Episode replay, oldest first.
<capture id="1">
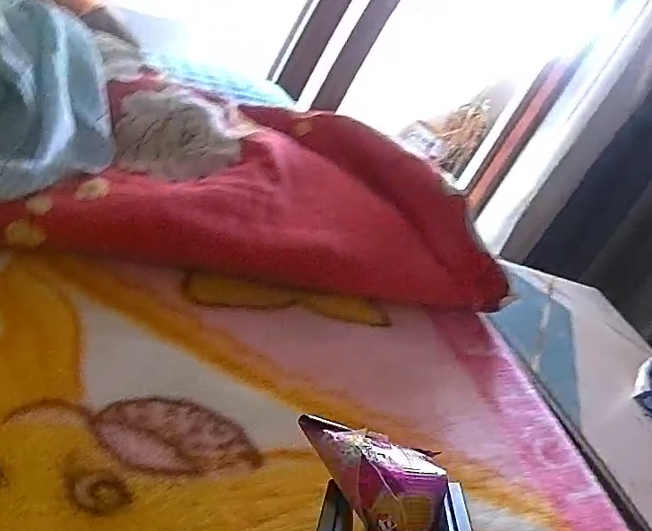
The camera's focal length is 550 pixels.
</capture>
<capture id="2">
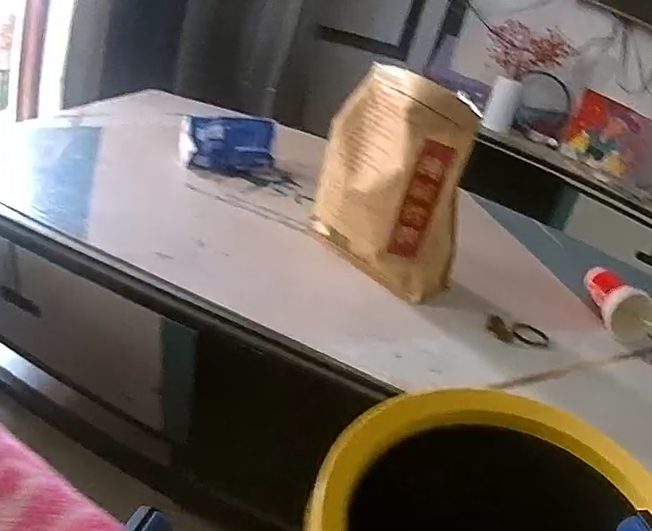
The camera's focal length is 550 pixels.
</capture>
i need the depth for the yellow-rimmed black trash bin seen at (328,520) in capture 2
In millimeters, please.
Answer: 271 mm
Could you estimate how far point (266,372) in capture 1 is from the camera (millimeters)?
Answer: 315 mm
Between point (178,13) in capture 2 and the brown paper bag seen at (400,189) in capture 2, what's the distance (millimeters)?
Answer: 1594 mm
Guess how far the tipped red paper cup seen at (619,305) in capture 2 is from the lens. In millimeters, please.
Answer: 702 mm
